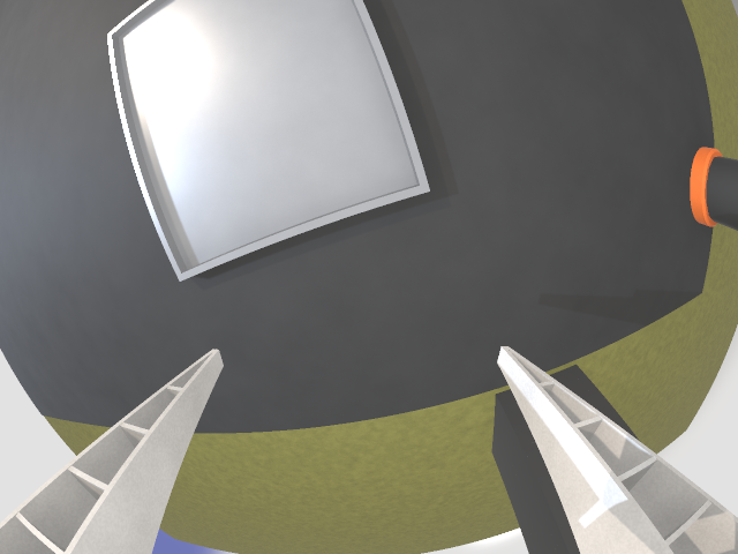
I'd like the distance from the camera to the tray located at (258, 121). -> About 15.5cm.
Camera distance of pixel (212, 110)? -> About 14.9cm.
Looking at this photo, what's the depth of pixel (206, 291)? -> About 19.7cm.
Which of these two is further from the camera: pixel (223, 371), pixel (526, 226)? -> Pixel (223, 371).
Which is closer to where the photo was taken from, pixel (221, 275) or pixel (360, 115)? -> Pixel (360, 115).
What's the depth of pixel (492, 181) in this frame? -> About 17.5cm.
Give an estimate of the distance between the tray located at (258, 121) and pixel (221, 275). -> About 10.8cm.
